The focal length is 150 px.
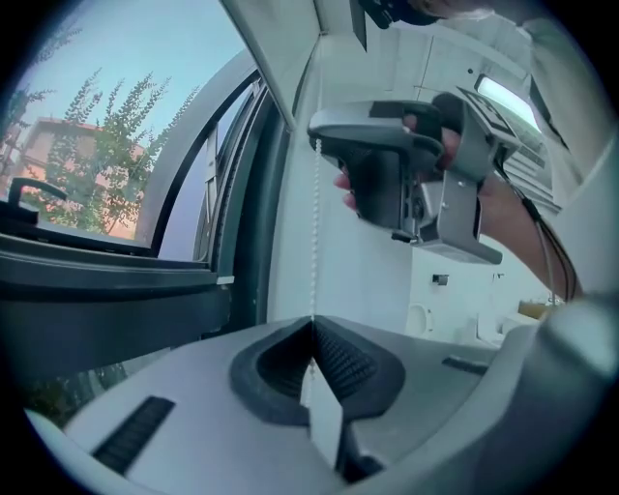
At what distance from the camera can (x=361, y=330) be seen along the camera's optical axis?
0.08m

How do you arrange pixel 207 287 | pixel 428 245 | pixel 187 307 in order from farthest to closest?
1. pixel 207 287
2. pixel 187 307
3. pixel 428 245

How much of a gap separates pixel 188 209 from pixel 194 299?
22.7 cm

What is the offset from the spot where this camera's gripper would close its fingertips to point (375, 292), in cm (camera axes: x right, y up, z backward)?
(9.0, -1.7, -9.5)

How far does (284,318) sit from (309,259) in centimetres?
11.0

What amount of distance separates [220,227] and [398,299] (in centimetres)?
28.3

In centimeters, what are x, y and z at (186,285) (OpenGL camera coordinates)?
(-13.6, -4.3, -12.8)

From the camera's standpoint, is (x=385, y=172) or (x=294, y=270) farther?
(x=294, y=270)

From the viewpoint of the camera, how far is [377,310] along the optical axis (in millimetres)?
201

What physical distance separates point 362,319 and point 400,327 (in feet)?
0.21

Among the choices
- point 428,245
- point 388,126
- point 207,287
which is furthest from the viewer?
point 207,287

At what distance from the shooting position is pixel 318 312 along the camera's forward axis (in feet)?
0.72

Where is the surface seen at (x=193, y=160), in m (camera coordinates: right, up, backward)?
(-0.278, 0.206, -0.262)

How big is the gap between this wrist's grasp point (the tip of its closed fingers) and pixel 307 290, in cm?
12.2

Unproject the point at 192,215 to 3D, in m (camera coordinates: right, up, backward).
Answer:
(-0.253, 0.067, -0.260)

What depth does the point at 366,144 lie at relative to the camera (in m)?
0.10

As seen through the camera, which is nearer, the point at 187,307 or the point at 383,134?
the point at 383,134

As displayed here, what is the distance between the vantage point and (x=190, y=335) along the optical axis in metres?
0.14

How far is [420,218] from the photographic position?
9.2 cm

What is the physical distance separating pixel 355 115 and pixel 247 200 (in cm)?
20.6

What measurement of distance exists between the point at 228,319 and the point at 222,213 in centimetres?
17.2

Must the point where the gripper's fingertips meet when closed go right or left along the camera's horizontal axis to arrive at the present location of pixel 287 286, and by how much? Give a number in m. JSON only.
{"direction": "left", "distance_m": 0.046}

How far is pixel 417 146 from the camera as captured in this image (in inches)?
3.18

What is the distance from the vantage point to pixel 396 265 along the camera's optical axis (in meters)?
0.20

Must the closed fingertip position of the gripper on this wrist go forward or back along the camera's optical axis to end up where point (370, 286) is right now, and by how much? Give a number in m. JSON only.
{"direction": "forward", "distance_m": 0.097}

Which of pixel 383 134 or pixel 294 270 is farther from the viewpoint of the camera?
pixel 294 270

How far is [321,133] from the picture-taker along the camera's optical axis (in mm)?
101
